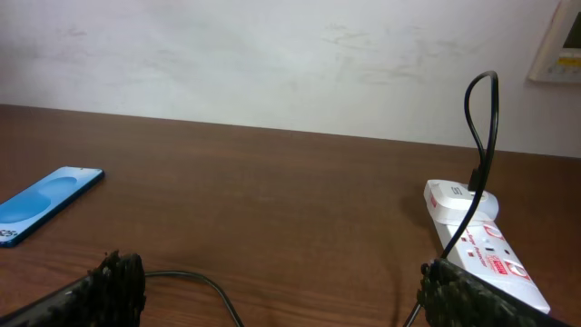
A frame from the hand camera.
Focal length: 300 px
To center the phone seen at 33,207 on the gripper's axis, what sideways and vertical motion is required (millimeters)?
323 mm to the left, 133 mm down
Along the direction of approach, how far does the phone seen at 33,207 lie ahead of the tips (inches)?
about 9.3 in
